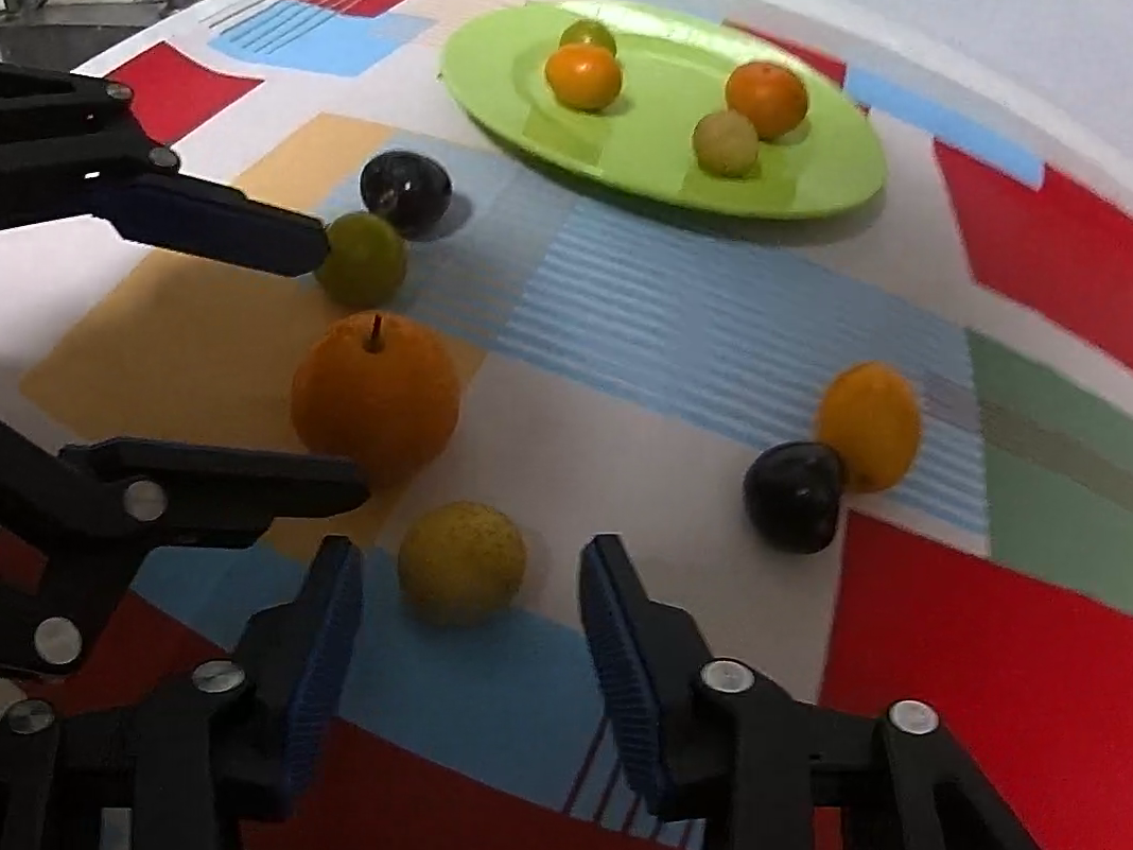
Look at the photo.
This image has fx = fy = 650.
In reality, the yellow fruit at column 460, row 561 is 2.6 centimetres wide.
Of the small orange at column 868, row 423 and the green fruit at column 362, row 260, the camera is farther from the green fruit.
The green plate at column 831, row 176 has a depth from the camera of 23.9 centimetres.
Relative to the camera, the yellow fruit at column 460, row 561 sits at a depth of 12.3 centimetres.
